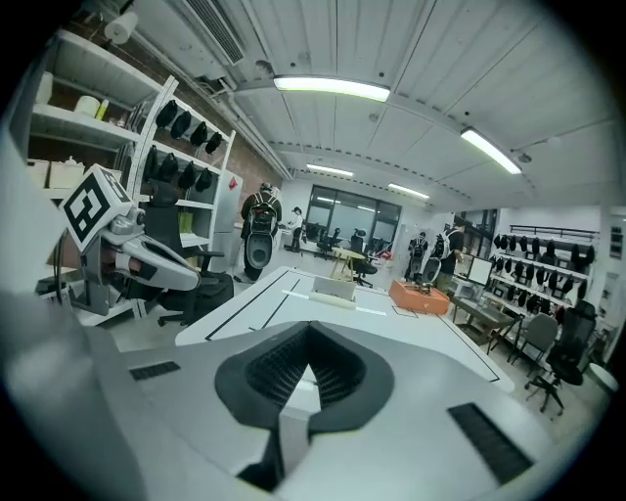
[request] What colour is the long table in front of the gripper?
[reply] The table is white with black lines on it.
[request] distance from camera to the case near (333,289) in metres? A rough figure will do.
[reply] 0.55 meters
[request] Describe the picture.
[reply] A fisheye view from a gripper shows a workshop-like room with a large table, shelves of hanging dark items, office chairs, ceiling lights and several people in the background.
